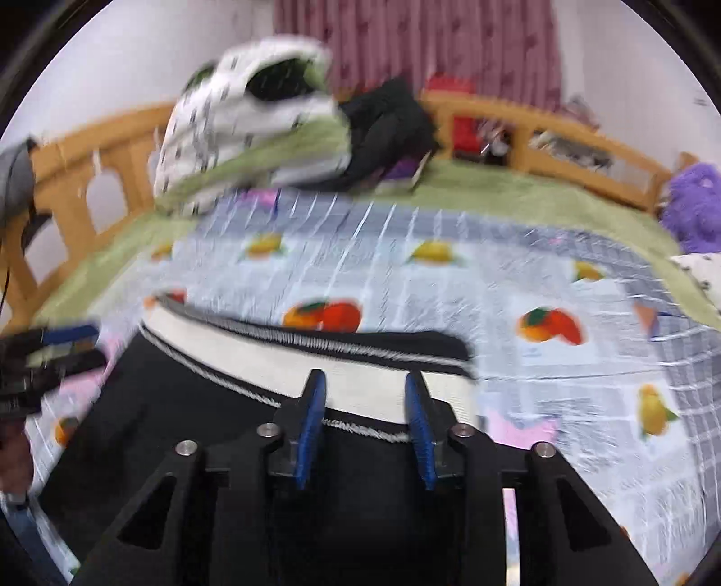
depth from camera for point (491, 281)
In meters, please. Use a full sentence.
In this image, the depth of point (491, 281) is roughly 0.315 m.
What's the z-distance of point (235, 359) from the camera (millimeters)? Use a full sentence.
In this image, the depth of point (235, 359) is roughly 176 mm.
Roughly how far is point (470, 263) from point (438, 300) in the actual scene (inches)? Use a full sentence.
A straight line from point (470, 263) to point (438, 300) would be 3.6 in long.
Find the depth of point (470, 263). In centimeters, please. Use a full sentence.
Point (470, 263) appears at a camera distance of 34.4 cm.
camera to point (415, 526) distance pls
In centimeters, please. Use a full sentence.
The camera sees point (415, 526) at a depth of 9.2 cm.
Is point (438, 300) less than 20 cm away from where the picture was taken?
No.
